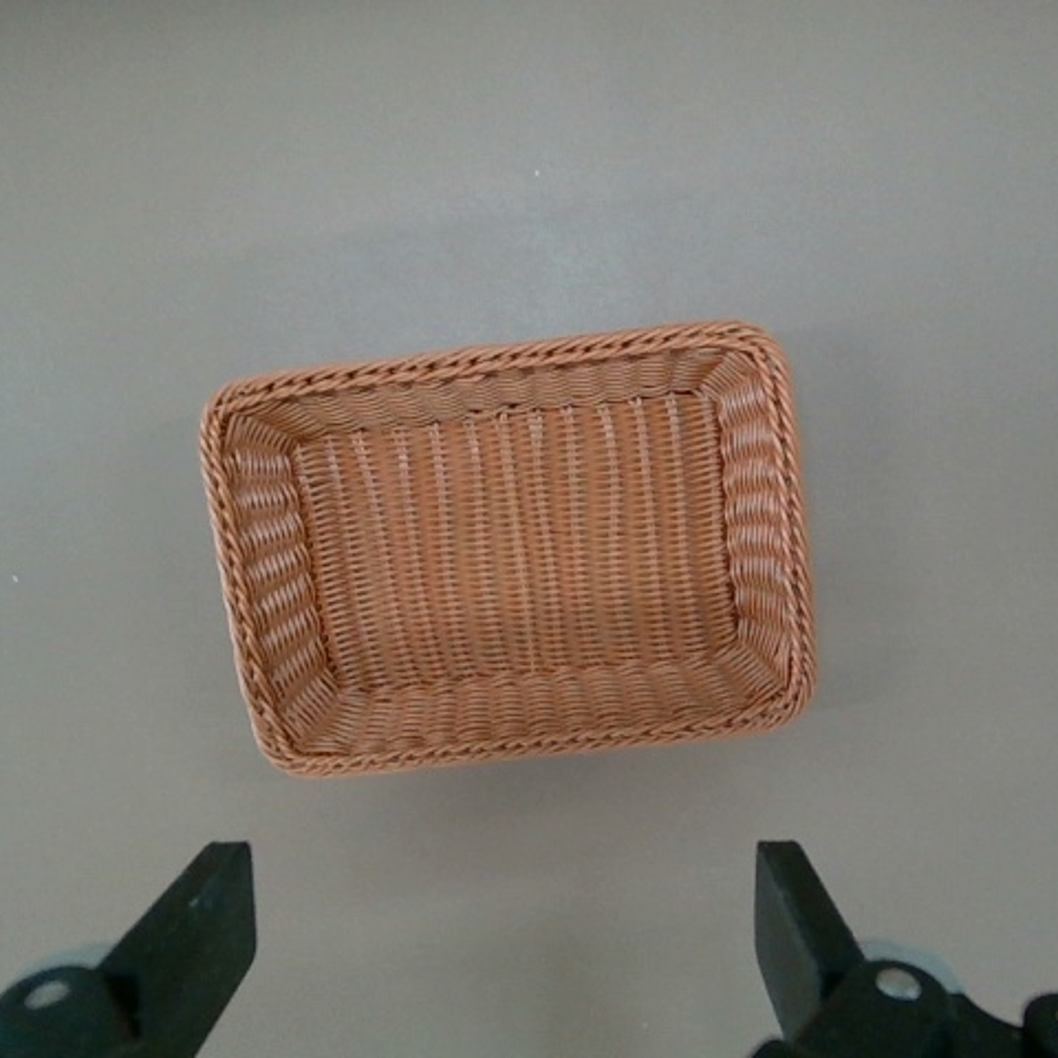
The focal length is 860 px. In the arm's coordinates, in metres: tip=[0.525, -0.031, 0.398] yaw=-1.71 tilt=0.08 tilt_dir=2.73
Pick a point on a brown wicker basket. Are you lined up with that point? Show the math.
Brown wicker basket: at (486, 355)
Where the gripper would land: (558, 533)
Offset right in the picture: about -0.038 m
Offset up in the picture: about 0.111 m
Picture right, in the arm's axes = (cos(yaw), sin(yaw)) = (cos(-1.71), sin(-1.71)) = (-0.139, -0.990)
Picture up, in the arm's axes = (-sin(yaw), cos(yaw)) = (0.990, -0.139)
Move = offset right * picture right + offset up * picture up = -0.038 * (-0.139, -0.990) + 0.111 * (0.990, -0.139) = (0.115, 0.022) m
Target = tip + move = (0.525, -0.031) + (0.115, 0.022) = (0.640, -0.009) m
Length of the move = sqrt(0.115^2 + 0.022^2) = 0.117 m
Lined up (within 0.02 m)? 0.117 >= 0.02, so no
